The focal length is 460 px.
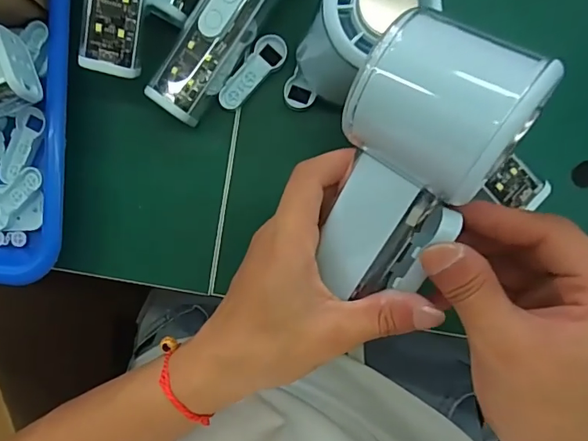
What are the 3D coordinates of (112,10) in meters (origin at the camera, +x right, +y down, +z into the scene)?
(-0.092, -0.105, 0.233)

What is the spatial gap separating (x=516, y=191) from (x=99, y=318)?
1.371 ft

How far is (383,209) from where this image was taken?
206mm

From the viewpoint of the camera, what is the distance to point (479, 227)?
20.5 centimetres

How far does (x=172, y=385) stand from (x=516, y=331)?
157 mm

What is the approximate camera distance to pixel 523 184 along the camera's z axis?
261mm

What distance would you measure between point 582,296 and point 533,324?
0.019m

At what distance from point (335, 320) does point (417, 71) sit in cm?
10.7

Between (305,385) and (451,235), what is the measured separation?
0.167 meters

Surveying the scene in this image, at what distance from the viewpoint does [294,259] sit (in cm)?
20.8

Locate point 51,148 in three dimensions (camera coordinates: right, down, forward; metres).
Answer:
(-0.144, -0.043, 0.264)

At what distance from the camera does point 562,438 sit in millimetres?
185

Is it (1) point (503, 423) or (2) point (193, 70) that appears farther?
(2) point (193, 70)

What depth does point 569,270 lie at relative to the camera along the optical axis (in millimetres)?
186

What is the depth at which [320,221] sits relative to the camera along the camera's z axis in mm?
223

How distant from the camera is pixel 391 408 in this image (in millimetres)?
342

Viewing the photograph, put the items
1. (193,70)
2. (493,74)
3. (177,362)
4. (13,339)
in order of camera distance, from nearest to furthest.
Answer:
(493,74), (177,362), (193,70), (13,339)

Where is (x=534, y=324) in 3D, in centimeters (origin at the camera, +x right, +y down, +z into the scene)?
(9.2, 4.1, 19.0)

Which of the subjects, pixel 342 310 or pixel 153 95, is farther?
pixel 153 95

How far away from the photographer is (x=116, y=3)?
0.232m

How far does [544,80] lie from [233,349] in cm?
16.1

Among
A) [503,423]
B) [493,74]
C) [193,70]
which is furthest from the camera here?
[193,70]

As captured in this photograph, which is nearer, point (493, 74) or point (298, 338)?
point (493, 74)
